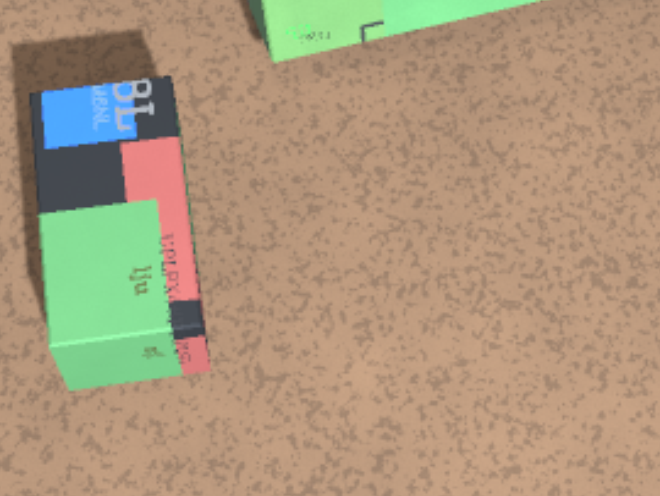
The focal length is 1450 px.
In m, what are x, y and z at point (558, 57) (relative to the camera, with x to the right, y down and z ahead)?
(0.077, -0.064, 0.485)

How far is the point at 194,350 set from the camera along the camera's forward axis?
421 mm

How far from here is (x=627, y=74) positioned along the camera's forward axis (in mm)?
483

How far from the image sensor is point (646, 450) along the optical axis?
433 millimetres

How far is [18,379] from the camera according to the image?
438 mm

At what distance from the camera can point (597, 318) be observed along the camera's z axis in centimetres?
44.9

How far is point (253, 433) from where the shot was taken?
1.420ft

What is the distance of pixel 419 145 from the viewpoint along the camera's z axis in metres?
0.471

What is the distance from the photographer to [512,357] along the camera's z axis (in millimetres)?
443

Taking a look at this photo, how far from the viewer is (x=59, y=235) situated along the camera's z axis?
16.25 inches
